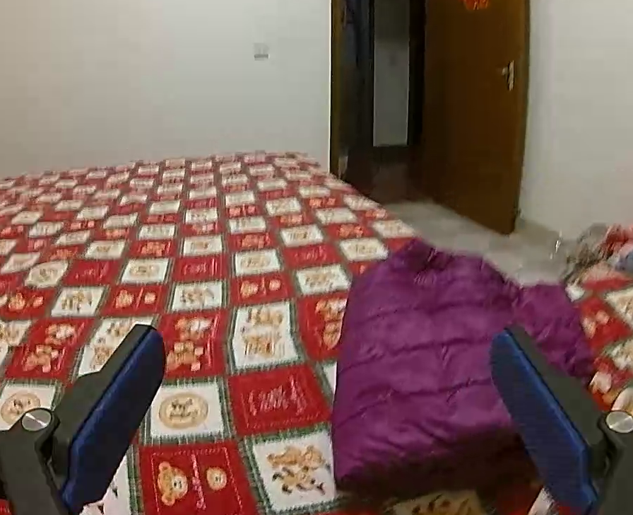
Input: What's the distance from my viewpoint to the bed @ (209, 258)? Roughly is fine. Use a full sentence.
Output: The bed @ (209, 258) appears at a camera distance of 3ft.
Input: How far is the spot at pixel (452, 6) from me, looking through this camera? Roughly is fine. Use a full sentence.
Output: From the lens, the spot at pixel (452, 6) is about 8ft away.
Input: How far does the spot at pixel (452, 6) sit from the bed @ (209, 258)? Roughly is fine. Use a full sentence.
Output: The straight-line distance between the bed @ (209, 258) and the spot at pixel (452, 6) is 9ft.
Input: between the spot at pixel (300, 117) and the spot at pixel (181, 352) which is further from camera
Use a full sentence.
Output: Of the pair the spot at pixel (300, 117) and the spot at pixel (181, 352), the one farther out is the spot at pixel (300, 117).
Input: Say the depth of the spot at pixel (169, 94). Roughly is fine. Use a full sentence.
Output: The picture puts the spot at pixel (169, 94) at a depth of 7ft.
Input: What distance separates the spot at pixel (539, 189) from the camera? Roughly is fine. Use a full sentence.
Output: The depth at the spot at pixel (539, 189) is 8ft.
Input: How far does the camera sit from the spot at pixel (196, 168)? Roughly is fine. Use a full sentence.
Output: The camera sees the spot at pixel (196, 168) at a depth of 5ft.
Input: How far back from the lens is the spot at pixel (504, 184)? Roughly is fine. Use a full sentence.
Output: Judging by eye, the spot at pixel (504, 184) is 8ft from the camera.
